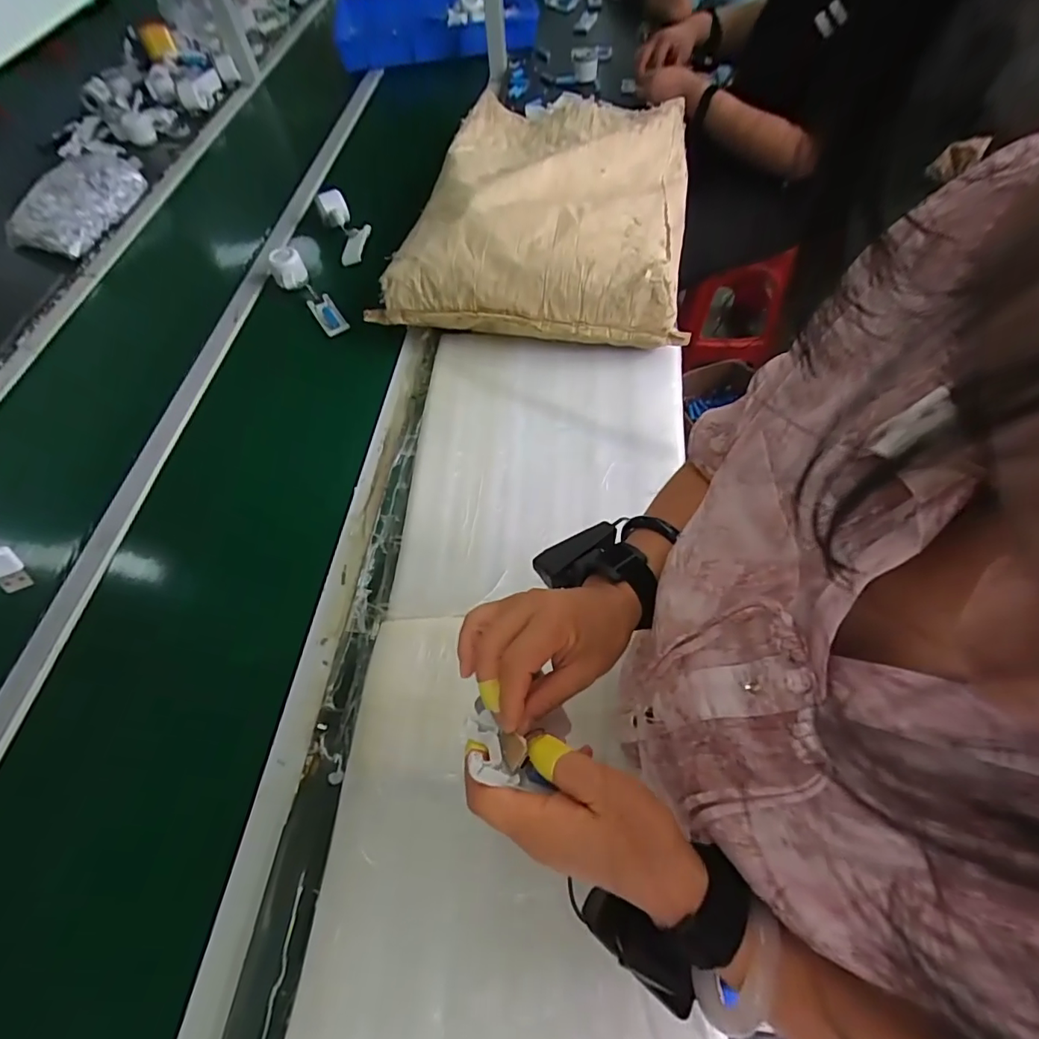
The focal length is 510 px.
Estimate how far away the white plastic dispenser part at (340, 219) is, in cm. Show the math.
Edge pixels: (328, 189), (360, 262)
True span ≈ 15.0 cm
Span in pixels = √((360 - 328)² + (262 - 189)²) = 80 px
Depth = focal length × true span / span in pixels = 510 × 15.0 / 80 = 95.6 cm
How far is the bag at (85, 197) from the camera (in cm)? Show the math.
Edge pixels: (111, 149), (13, 248)
True span ≈ 28.6 cm
Span in pixels = √((111 - 13)² + (248 - 149)²) = 139 px
Depth = focal length × true span / span in pixels = 510 × 28.6 / 139 = 104.9 cm
